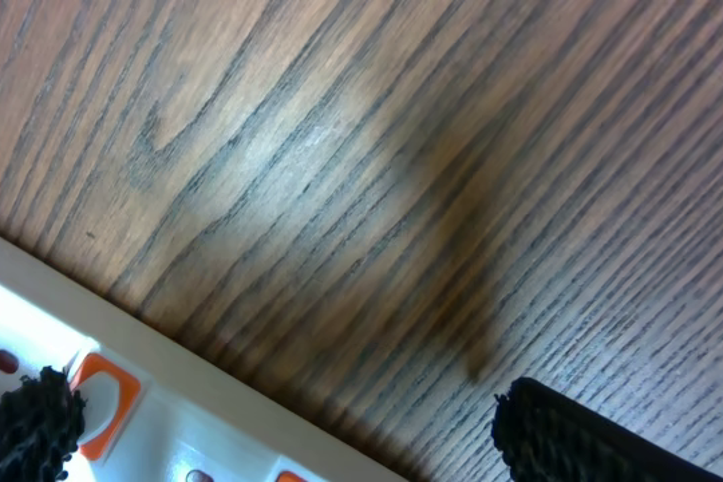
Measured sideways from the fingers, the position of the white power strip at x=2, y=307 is 7.1 cm left.
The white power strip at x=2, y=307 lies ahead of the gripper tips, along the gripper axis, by 1.6 cm.
